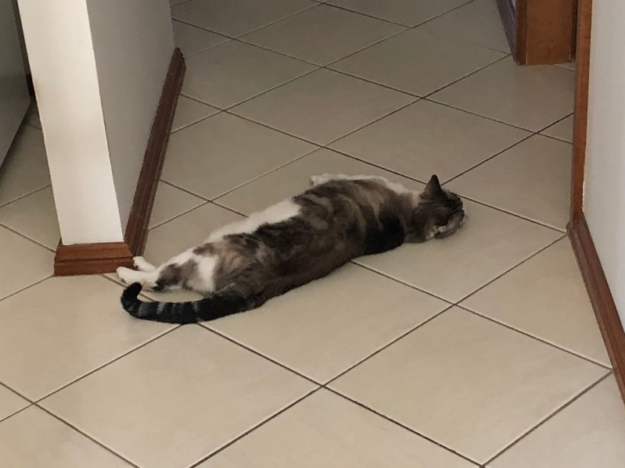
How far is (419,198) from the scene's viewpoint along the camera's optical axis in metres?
2.29

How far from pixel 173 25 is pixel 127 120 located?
124cm

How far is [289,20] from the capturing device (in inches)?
139

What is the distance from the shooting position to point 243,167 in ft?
8.73

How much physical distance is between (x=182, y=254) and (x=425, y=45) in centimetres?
147

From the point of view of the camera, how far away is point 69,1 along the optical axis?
6.46ft

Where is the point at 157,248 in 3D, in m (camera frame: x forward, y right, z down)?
(2.35, -0.37, 0.03)

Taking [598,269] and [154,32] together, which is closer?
[598,269]

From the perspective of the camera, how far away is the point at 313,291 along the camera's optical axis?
2158 millimetres

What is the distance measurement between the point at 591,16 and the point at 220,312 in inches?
39.5

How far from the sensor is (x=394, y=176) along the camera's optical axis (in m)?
2.56

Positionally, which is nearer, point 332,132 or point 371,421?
point 371,421

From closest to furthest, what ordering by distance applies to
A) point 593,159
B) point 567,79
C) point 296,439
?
point 296,439 → point 593,159 → point 567,79

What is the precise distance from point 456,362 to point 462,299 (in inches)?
8.4

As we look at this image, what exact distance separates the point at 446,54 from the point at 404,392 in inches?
63.9

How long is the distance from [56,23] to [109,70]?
0.23 metres

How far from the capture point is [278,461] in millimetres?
1729

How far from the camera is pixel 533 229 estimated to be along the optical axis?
91.4 inches

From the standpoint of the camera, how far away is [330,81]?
308cm

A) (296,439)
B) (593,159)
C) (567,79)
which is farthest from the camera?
(567,79)

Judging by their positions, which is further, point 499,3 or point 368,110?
point 499,3

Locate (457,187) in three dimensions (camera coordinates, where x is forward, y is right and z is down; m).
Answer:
(2.51, 0.37, -0.12)

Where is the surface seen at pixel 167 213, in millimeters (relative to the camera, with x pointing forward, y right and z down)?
(2481, -365, -51)
